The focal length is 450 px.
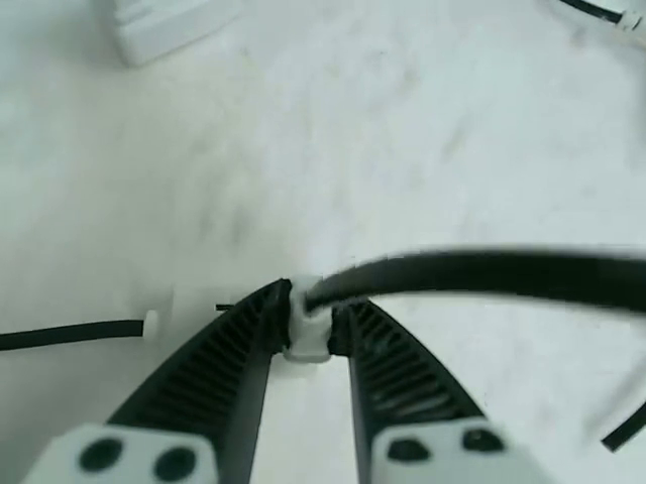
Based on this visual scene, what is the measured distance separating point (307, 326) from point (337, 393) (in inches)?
1.91

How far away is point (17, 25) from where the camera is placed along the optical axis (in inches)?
6.56

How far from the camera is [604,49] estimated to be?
20.9cm

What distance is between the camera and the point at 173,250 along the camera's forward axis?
6.24 inches

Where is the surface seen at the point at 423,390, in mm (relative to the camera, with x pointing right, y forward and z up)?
(18, 91, -30)

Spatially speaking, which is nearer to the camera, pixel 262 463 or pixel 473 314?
pixel 262 463

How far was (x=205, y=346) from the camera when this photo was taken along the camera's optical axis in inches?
4.08

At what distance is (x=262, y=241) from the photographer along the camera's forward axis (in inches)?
6.47

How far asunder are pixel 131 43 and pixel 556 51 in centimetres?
17.7

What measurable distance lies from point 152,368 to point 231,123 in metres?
0.091

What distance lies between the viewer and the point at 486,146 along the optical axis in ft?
0.616

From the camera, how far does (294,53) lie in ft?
0.600

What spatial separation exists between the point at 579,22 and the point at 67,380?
255 millimetres

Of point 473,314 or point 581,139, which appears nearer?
point 473,314

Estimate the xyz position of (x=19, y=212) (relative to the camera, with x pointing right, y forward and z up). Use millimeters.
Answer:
(-104, 153, 10)

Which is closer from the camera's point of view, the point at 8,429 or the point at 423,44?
the point at 8,429

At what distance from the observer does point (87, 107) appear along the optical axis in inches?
6.46

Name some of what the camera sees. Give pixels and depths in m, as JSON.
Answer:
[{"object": "small white two-prong plug", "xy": [306, 327], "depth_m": 0.120}, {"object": "white socket block", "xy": [172, 20], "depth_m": 0.161}]
